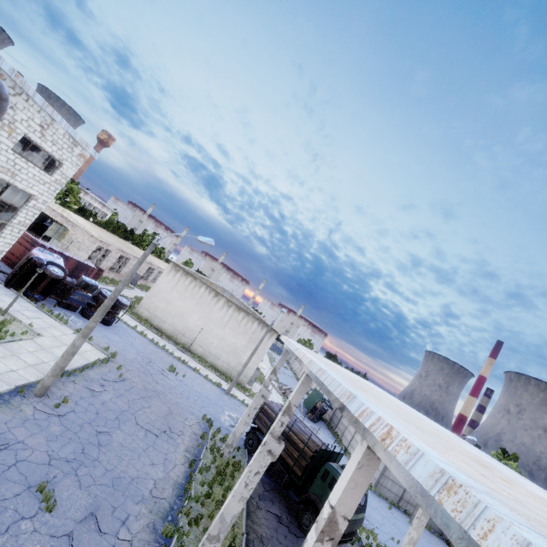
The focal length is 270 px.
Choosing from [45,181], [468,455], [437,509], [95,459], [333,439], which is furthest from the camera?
[333,439]

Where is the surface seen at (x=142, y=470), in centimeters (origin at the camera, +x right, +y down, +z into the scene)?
(-583, 875, 1215)

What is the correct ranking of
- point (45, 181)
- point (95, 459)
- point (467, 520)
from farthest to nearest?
point (45, 181) → point (95, 459) → point (467, 520)

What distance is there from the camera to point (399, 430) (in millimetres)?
4078

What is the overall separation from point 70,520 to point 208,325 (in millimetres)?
25565

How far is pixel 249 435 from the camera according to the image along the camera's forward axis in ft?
65.7

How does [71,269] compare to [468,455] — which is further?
[71,269]

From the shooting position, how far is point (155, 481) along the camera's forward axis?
11914 millimetres

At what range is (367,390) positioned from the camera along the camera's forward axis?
368 inches

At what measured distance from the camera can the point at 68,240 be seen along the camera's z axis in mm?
35156

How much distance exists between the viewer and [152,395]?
61.2 ft

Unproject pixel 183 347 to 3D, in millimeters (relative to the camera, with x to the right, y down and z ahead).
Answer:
(-10859, 8903, 32938)

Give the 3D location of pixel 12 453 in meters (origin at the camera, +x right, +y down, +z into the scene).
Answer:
(-8.92, 6.15, 9.34)

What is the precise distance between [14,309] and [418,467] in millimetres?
23533

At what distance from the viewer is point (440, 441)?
563 centimetres

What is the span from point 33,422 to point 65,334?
9.36m

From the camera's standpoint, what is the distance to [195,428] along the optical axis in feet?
59.5

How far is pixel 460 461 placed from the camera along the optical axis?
432 centimetres

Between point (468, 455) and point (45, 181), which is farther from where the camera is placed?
point (45, 181)

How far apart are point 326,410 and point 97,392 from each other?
32.6 metres

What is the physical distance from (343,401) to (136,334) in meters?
27.0

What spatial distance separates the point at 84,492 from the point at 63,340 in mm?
11617

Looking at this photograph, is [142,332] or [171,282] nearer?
[142,332]
